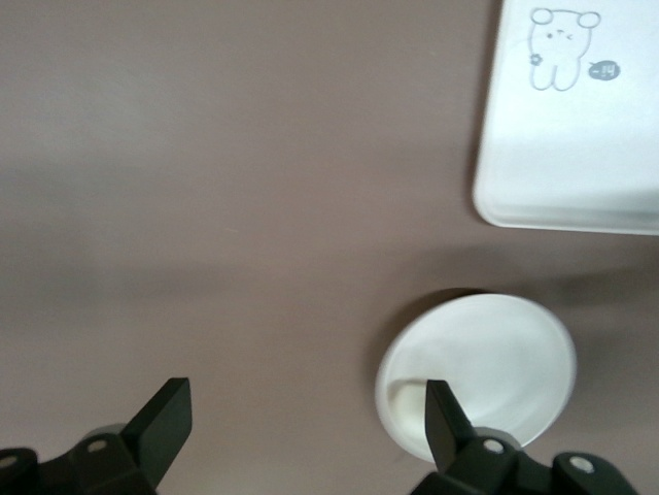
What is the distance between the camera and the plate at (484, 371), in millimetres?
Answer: 424
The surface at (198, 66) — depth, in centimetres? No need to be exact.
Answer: 33
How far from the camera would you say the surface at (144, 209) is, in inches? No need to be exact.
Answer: 14
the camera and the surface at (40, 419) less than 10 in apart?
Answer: No
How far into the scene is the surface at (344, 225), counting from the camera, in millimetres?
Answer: 374
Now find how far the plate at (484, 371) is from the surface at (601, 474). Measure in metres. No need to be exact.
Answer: 0.35
